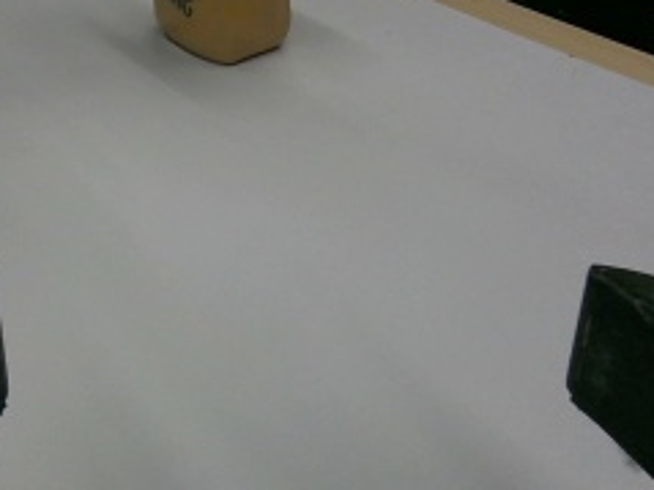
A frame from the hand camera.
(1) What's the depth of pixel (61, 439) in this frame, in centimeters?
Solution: 16.1
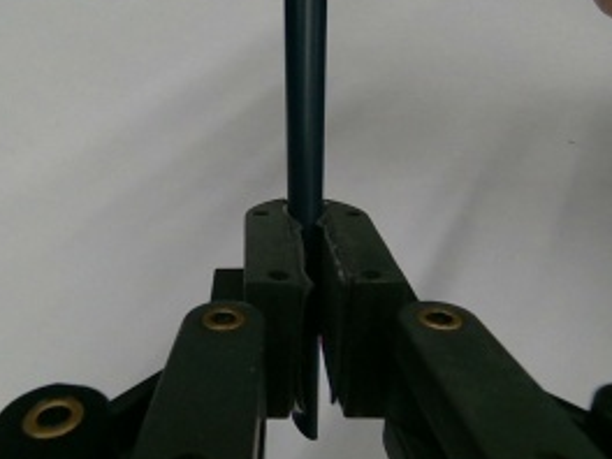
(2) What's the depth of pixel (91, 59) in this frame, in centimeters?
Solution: 24.7
